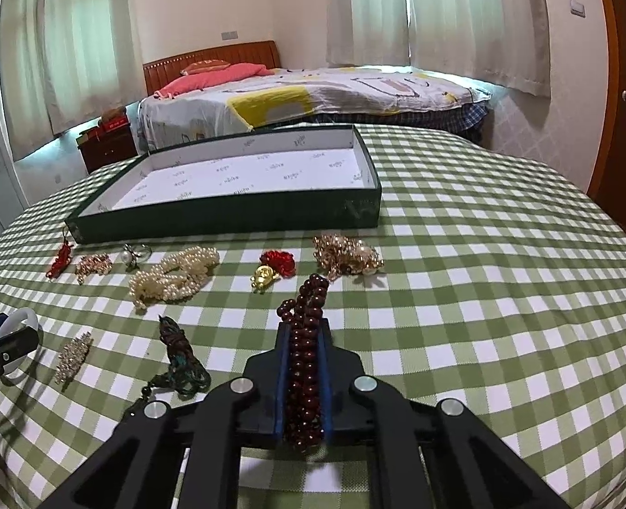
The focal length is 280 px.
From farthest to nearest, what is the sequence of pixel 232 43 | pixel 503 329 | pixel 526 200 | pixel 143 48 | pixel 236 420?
pixel 232 43 → pixel 143 48 → pixel 526 200 → pixel 503 329 → pixel 236 420

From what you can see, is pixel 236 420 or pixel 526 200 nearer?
pixel 236 420

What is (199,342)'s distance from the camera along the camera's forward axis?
14.4 centimetres

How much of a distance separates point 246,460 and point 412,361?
0.091m

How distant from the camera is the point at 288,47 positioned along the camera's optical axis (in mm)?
2251

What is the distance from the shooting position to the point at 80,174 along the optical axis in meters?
1.787

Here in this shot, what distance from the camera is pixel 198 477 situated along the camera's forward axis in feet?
0.137

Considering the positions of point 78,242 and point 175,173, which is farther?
point 175,173

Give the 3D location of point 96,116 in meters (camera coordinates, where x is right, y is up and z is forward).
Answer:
(-1.788, 1.182, 1.618)

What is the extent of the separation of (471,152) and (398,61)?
1568mm

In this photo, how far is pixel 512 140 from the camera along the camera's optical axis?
1.198 m

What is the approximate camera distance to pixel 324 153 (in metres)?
0.361

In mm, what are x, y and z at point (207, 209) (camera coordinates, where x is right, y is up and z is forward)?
(-84, 36, 212)

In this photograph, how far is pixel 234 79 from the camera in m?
1.834

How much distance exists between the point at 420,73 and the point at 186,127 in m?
1.363

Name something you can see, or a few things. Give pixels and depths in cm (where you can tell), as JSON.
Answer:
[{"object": "rhinestone clip", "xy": [74, 354], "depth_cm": 12.6}, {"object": "dark tassel cord", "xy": [179, 359]}, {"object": "dark red bead bracelet", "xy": [304, 359]}]

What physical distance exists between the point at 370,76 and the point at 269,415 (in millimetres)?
1367

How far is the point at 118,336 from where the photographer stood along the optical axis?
0.478 feet
